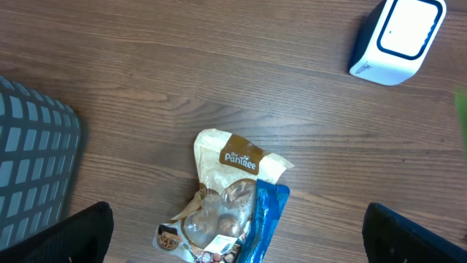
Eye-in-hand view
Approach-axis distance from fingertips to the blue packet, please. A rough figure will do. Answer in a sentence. The approach depth from the fingertips to the blue packet is about 23 centimeters.
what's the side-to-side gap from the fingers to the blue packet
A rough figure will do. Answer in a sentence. The lateral shift required before the jaws line up with the blue packet is 6 centimeters to the right.
